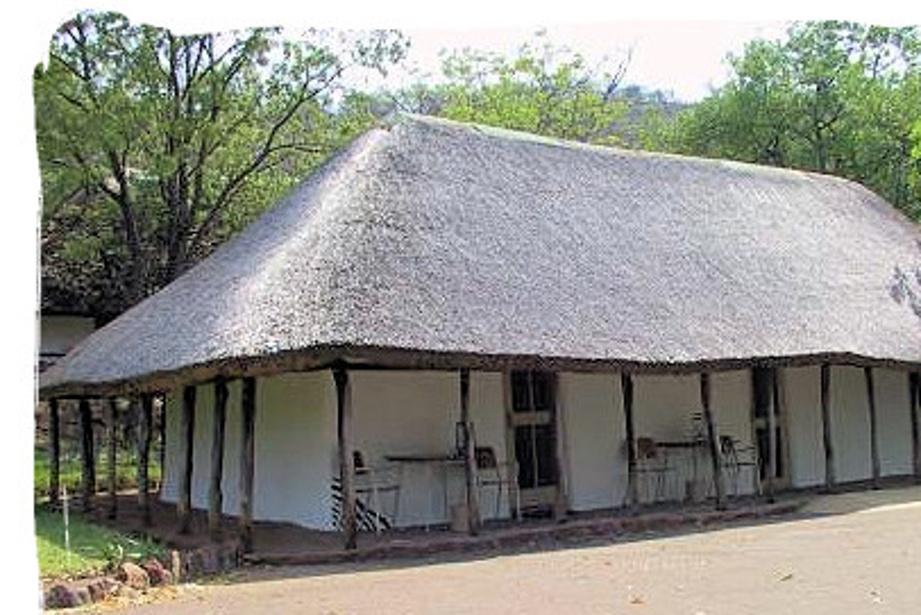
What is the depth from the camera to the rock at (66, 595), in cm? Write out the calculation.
Edge pixels: (44, 596), (88, 593)
Physical size across the line of sight ≈ 33.2 cm
Size in pixels = √((88 - 44)² + (596 - 593)²) = 44 px
Focal length ≈ 1120 px
Depth = focal length × physical size / size in pixels = 1120 × 33.2 / 44 = 845.1 cm
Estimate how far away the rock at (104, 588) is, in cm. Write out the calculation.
Edge pixels: (87, 587), (120, 587)
Physical size across the line of sight ≈ 25.5 cm
Size in pixels = 120 - 87 = 33 px
Depth = focal length × physical size / size in pixels = 1120 × 25.5 / 33 = 865.5 cm
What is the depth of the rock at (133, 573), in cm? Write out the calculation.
Edge pixels: (118, 575), (148, 575)
Physical size across the line of sight ≈ 24.4 cm
Size in pixels = 148 - 118 = 30 px
Depth = focal length × physical size / size in pixels = 1120 × 24.4 / 30 = 910.9 cm
